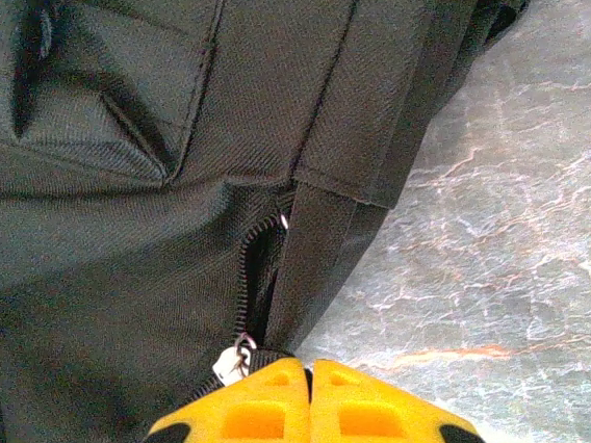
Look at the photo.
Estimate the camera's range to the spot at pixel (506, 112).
Close to 7.2 inches.
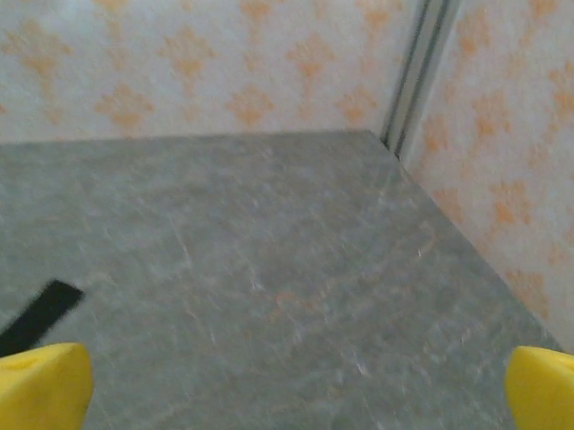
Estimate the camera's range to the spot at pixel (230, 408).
Close to 10.1 inches.
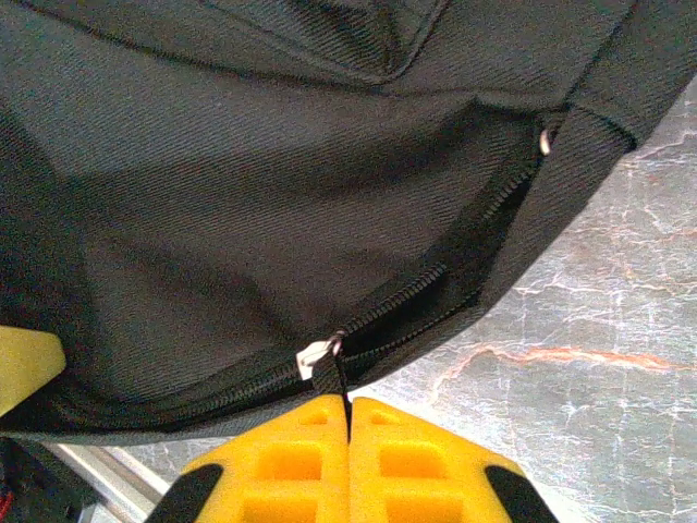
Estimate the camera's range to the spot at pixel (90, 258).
Close to 6.6 inches.
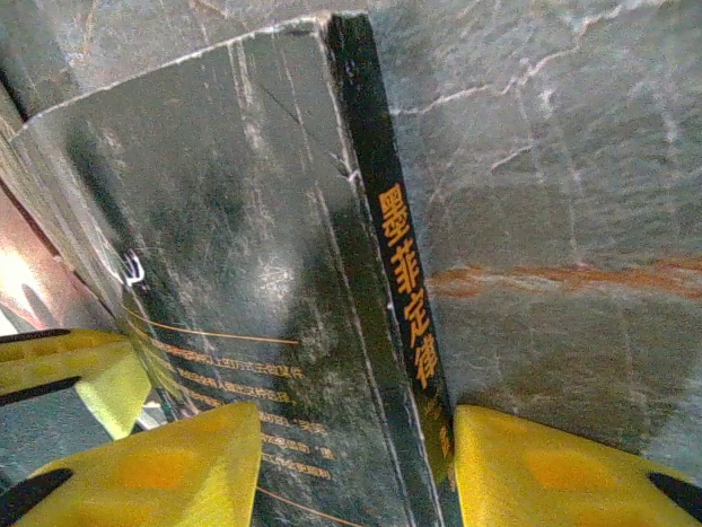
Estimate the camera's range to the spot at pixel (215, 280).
Close to 3.6 inches.
